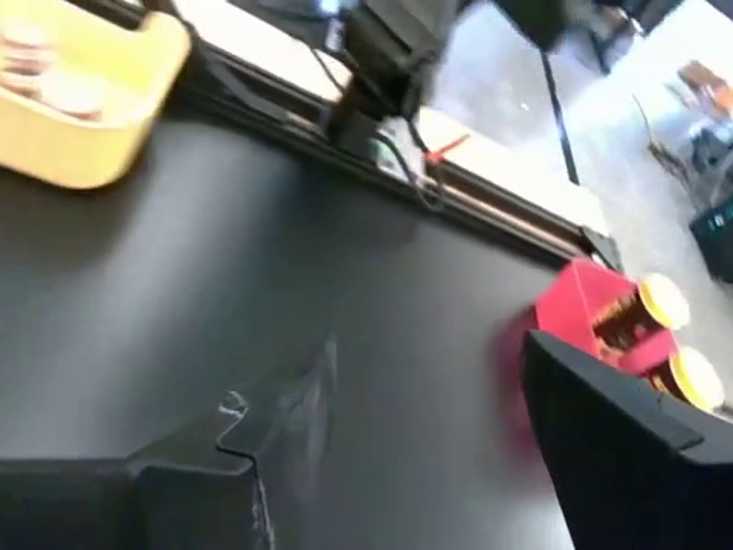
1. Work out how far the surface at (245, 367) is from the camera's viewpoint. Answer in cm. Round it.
Approx. 34 centimeters
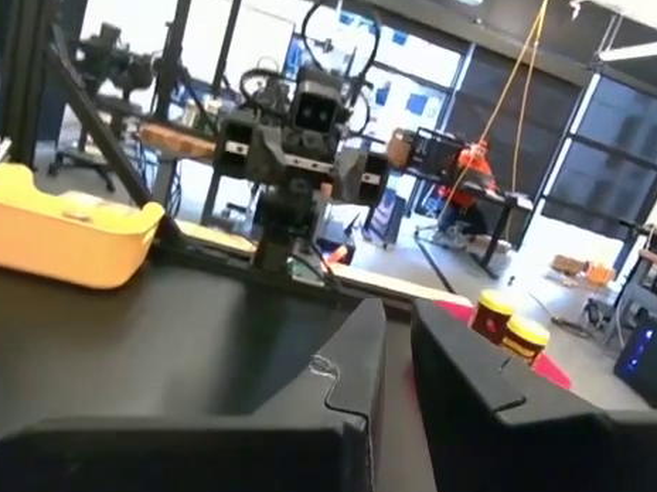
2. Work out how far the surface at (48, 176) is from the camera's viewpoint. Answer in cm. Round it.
Approx. 331 centimeters
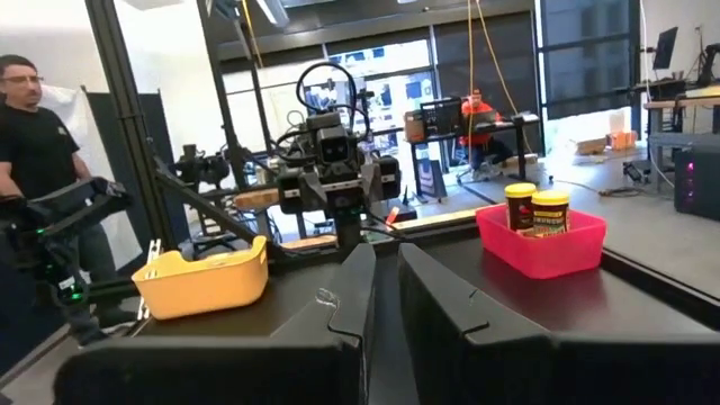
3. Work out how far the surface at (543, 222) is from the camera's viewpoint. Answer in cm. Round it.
Approx. 54 centimeters
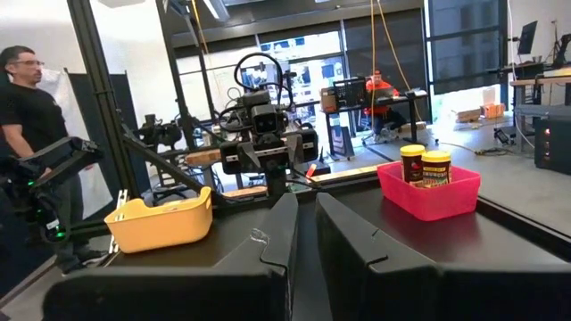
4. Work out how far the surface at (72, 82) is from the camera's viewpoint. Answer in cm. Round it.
Approx. 313 centimeters
